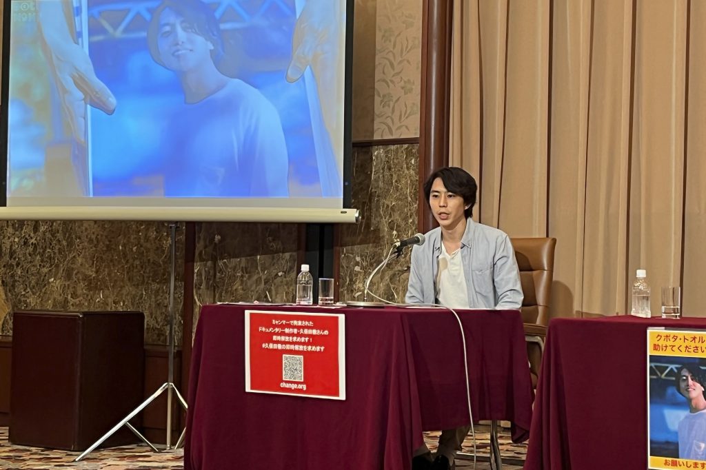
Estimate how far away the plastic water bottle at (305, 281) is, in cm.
586.8
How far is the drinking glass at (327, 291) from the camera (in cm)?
578.6
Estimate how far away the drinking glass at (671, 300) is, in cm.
501.5
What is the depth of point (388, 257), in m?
5.649
